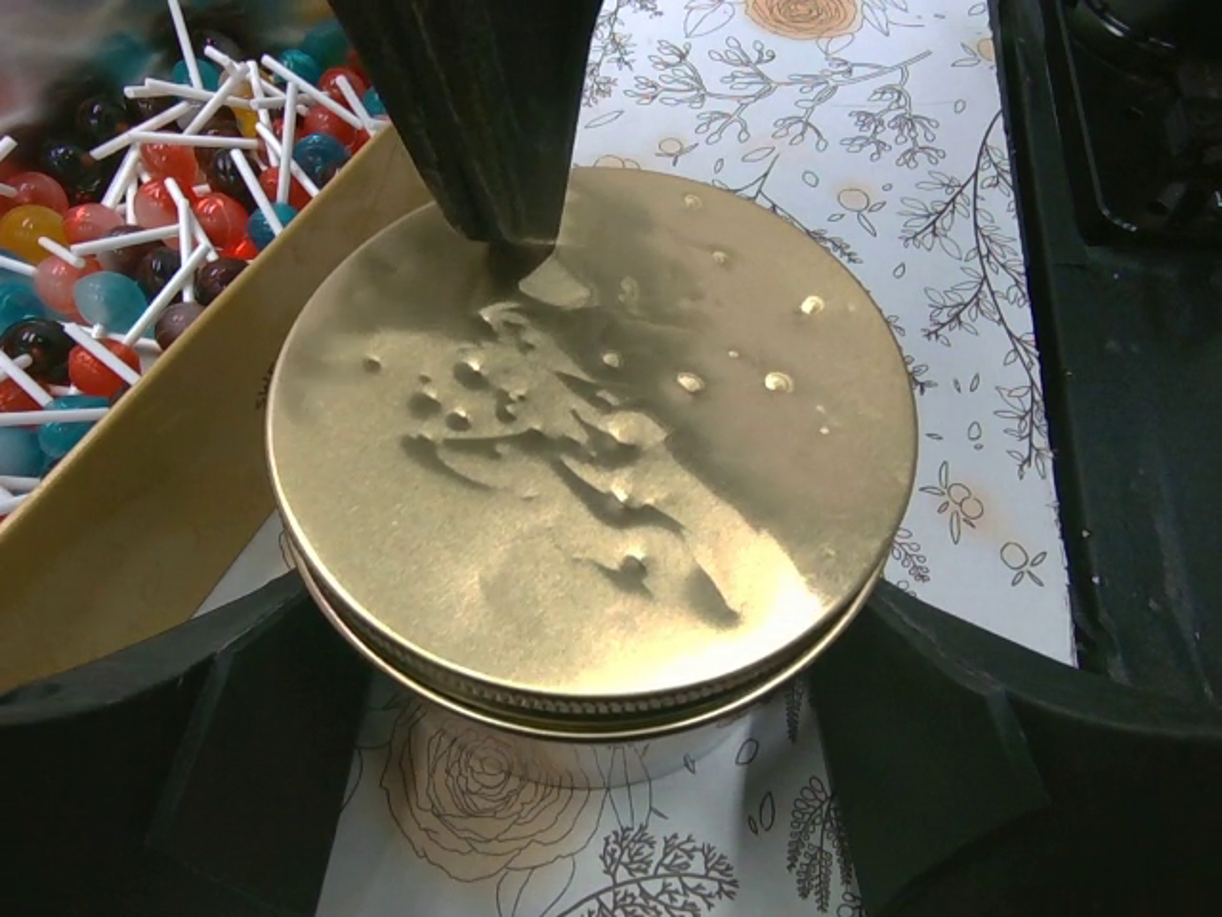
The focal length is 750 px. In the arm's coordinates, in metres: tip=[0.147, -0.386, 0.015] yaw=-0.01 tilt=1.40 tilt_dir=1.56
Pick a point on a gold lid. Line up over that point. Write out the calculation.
Gold lid: pixel (596, 486)
Spot straight below the gripper: (589, 556)
Error right in the image ≈ 0.000 m
Error up in the image ≈ -0.018 m (measured in the arm's xy plane; from this camera angle, the point appears above the landing spot)
Image right, in the arm's axes = (cos(yaw), sin(yaw)) = (cos(-0.01), sin(-0.01)) = (1.000, -0.010)
Image up, in the arm's axes = (-sin(yaw), cos(yaw)) = (0.010, 1.000)
Move = error right × image right + error up × image up = 0.000 × (1.000, -0.010) + (-0.018) × (0.010, 1.000) = (0.000, -0.018) m
Goal = tip + move = (0.147, -0.386) + (0.000, -0.018) = (0.147, -0.404) m
Length of the move = √(0.000² + (-0.018)²) = 0.018 m
Lined up already (within 0.02 m)? 0.018 < 0.02, so yes
